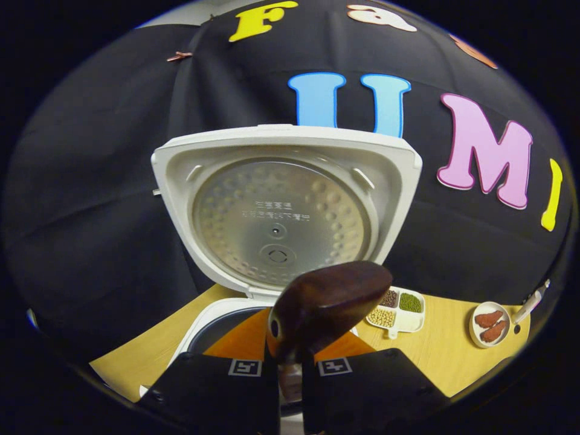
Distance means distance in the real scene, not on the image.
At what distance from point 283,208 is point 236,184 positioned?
51mm

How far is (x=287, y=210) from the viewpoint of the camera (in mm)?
183

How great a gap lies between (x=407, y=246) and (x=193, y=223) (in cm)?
55.3

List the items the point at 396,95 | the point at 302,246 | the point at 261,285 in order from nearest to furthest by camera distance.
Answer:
1. the point at 302,246
2. the point at 261,285
3. the point at 396,95

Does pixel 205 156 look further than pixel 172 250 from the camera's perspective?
No

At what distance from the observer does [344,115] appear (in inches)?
17.19

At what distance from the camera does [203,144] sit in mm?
137

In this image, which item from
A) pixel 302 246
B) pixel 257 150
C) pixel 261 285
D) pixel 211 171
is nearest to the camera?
pixel 257 150

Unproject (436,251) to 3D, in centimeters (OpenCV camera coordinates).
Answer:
(44.4, 11.3, 45.6)

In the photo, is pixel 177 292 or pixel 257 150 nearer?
pixel 257 150

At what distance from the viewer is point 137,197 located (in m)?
0.68

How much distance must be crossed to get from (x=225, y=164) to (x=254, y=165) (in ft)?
0.09

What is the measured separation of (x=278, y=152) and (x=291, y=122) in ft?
1.39

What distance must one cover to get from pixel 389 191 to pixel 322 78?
1.519 feet

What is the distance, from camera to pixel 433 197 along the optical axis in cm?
41.1

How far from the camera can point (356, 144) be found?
0.12 m

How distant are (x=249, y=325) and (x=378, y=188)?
153 mm

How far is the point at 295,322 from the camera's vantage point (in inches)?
2.32

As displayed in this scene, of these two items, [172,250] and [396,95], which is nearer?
[396,95]

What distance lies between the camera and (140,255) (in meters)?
0.76

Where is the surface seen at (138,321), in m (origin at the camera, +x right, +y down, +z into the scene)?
(-0.849, 0.657, 0.678)

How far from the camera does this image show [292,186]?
16.6 centimetres

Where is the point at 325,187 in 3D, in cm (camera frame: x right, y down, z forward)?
(3.0, -2.9, 16.0)
